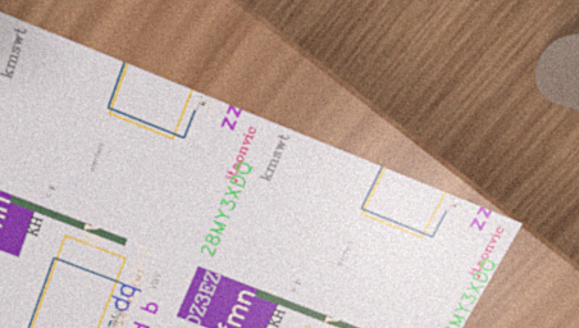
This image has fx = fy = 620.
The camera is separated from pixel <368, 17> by 82.0 cm.
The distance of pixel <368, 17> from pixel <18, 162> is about 66.7 cm.
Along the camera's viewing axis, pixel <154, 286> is 22.6 cm out.
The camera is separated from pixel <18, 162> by 21.0 cm.
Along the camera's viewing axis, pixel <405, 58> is 83.9 cm out.
